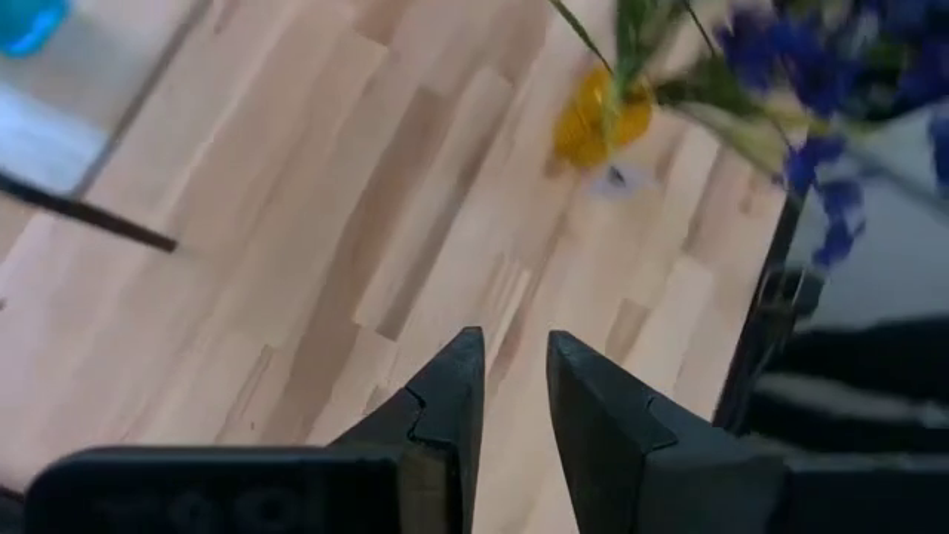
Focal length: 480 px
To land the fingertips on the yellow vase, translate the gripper 0.086 m to the right, 0.014 m up and 0.368 m forward.
